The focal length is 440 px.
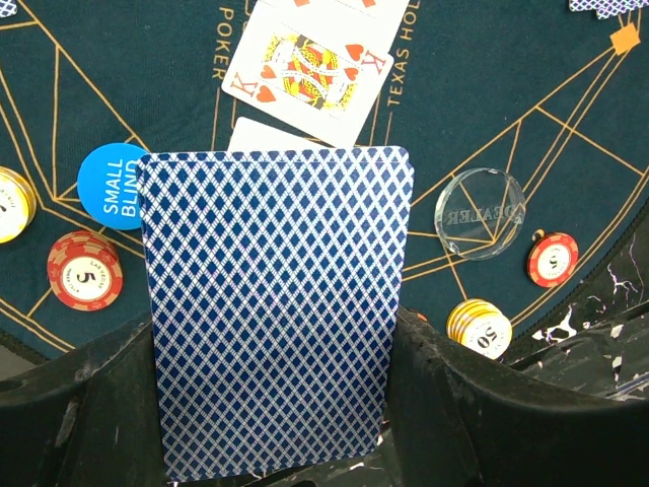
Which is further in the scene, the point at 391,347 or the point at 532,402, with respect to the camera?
the point at 391,347

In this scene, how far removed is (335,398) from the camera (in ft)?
0.40

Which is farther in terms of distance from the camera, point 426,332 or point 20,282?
point 20,282

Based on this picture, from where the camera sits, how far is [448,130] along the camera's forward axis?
29.3 cm

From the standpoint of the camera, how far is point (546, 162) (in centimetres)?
31.7

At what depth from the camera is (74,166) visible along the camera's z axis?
23.8cm

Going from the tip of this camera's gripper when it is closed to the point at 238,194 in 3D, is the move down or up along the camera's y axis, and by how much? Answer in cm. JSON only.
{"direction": "up", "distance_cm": 3.0}

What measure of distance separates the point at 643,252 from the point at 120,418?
40.9 cm

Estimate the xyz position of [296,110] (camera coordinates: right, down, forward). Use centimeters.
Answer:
(-1.7, -7.9, 26.2)

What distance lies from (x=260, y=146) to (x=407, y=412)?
0.19 metres

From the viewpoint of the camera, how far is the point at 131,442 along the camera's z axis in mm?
90

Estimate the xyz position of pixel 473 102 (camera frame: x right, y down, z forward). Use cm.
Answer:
(9.5, -9.1, 29.2)

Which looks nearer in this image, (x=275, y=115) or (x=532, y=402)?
(x=532, y=402)

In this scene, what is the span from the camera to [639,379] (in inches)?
16.08

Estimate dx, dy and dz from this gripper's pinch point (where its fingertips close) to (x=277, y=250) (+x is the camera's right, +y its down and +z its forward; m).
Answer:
(0.004, -0.018, -0.045)

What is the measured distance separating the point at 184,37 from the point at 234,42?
0.091 feet

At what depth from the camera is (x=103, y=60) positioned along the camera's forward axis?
0.23m

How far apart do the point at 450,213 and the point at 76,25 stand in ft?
0.82

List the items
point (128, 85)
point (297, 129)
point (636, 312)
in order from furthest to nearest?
point (636, 312), point (297, 129), point (128, 85)

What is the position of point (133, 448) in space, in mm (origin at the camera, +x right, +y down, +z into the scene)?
(-42, 45, 92)

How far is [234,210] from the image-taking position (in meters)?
0.10

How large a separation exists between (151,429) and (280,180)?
2.70 inches

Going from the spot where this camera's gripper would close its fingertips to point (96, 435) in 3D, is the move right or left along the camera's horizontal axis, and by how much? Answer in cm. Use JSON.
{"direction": "left", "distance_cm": 2.6}

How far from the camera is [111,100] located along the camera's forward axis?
23.3 cm

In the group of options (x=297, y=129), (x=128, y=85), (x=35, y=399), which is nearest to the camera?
(x=35, y=399)

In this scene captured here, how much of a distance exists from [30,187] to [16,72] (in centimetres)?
6.1

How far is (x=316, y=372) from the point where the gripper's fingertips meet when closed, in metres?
0.04
